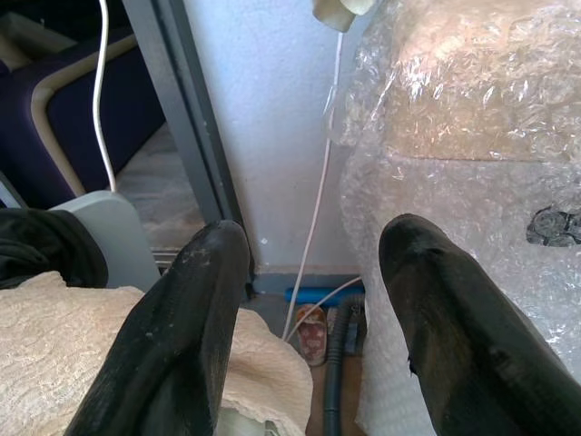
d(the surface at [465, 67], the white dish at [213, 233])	white dish not found
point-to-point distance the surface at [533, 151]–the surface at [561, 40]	38 mm
